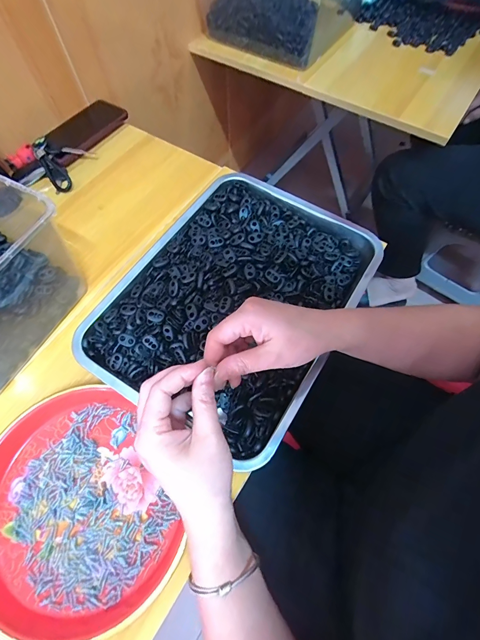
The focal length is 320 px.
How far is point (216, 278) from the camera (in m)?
0.37
